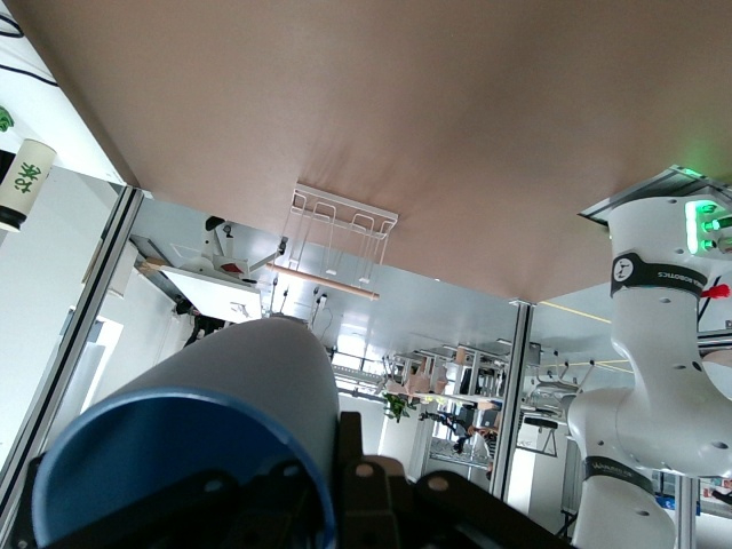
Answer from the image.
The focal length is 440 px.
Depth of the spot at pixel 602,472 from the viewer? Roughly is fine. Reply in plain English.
The camera sees the spot at pixel 602,472 at a depth of 0.63 meters.
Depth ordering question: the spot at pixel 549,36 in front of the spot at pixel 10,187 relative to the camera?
yes
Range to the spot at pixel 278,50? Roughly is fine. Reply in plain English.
The picture puts the spot at pixel 278,50 at a depth of 0.57 meters.
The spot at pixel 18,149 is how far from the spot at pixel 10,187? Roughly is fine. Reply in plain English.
A string stretched from the spot at pixel 10,187 to the spot at pixel 18,149 would measure 0.12 meters.
